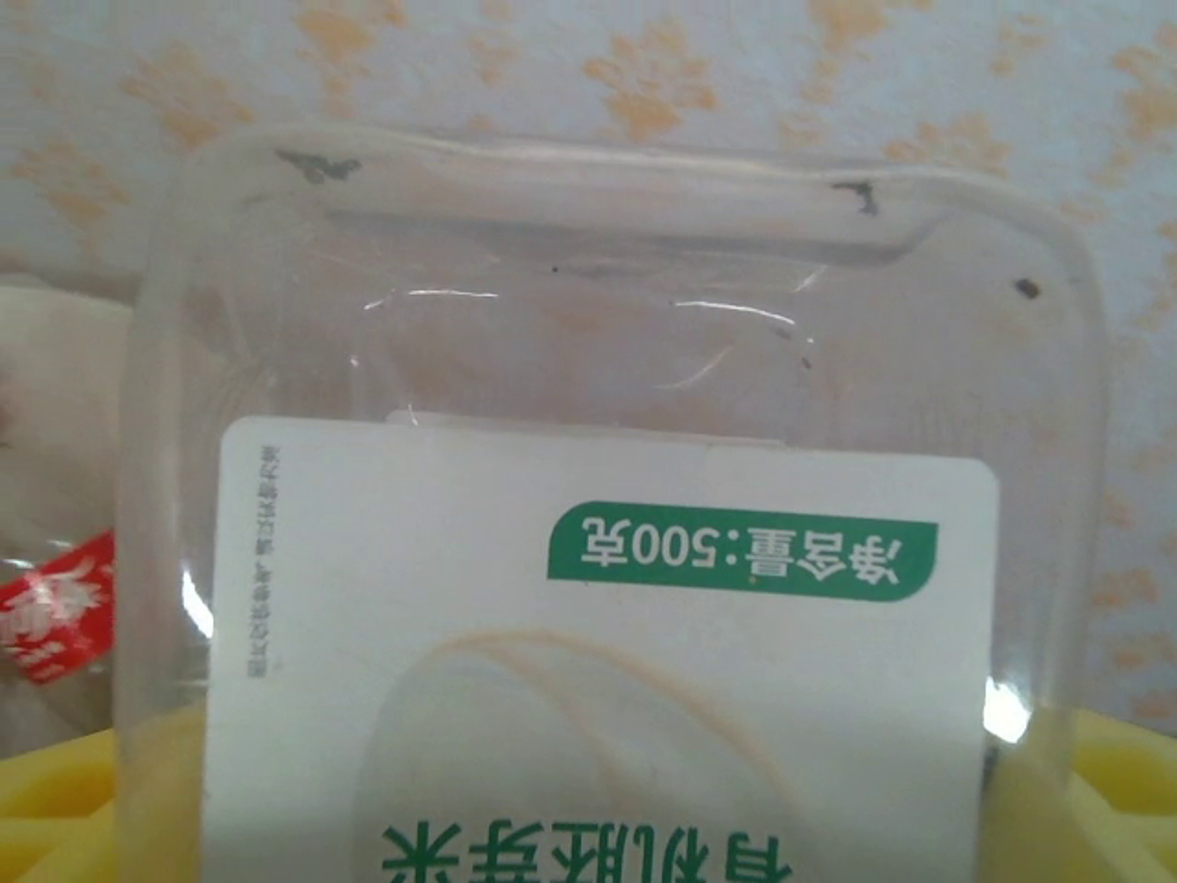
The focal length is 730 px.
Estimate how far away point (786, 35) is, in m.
0.30
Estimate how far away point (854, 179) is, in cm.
34.0
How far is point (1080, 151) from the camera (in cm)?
32.4
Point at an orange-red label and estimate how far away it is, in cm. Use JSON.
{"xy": [59, 607], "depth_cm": 30.3}
